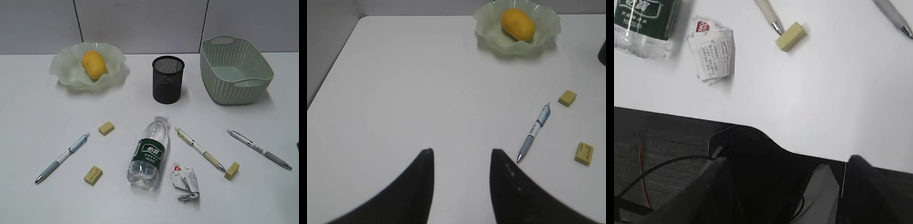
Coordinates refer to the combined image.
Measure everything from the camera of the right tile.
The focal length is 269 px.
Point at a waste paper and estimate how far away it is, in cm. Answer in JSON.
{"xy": [713, 54], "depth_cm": 29.6}
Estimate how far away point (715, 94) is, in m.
0.334
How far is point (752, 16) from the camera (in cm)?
30.7
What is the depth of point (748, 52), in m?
0.314
